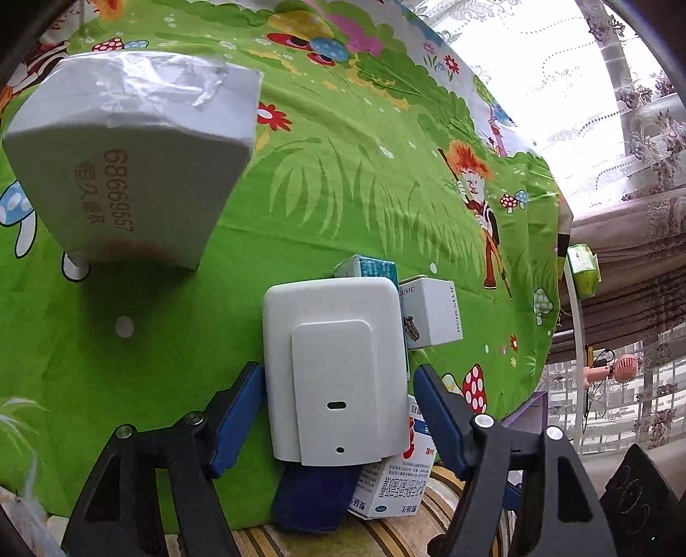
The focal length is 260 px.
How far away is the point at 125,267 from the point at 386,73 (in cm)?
40.1

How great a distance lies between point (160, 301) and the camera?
0.102 metres

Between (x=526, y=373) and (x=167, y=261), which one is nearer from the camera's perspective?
(x=167, y=261)

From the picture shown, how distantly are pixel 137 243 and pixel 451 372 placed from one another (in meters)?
0.237

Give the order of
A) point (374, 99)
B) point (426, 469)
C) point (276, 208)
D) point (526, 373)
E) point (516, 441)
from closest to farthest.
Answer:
point (516, 441) < point (426, 469) < point (276, 208) < point (374, 99) < point (526, 373)

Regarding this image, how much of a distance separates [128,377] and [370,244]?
6.72 inches

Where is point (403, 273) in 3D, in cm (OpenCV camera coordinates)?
(5.1, -1.8, 20.1)

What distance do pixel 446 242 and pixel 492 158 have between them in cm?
30.4

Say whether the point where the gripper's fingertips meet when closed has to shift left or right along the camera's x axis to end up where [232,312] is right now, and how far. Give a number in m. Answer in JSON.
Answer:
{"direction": "left", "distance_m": 0.051}

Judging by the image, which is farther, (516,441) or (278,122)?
(278,122)

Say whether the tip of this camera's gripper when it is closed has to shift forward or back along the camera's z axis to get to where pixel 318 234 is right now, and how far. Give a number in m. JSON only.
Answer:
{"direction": "forward", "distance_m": 0.032}

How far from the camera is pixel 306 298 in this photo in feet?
0.366

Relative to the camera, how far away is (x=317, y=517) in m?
0.092

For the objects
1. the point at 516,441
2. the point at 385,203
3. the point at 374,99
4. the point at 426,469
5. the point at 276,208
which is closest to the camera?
the point at 516,441

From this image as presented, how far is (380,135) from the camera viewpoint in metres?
0.243

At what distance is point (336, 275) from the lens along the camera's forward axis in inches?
6.30

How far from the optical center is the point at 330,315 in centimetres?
11.0

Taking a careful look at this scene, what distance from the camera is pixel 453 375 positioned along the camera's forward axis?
21.3cm

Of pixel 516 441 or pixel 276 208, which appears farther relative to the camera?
pixel 276 208

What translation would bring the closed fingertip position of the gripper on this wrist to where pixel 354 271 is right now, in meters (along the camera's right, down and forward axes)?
(0.009, -0.048, 0.011)

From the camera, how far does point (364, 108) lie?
24.5 centimetres

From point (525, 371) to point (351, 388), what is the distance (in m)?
0.381

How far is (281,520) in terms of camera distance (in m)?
0.089

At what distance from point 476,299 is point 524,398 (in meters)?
0.216

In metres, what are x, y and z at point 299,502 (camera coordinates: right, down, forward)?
(-0.017, 0.093, 0.092)

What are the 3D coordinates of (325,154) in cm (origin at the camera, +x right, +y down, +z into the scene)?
(-1.0, -11.1, 18.6)

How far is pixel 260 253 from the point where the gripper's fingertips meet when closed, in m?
0.072
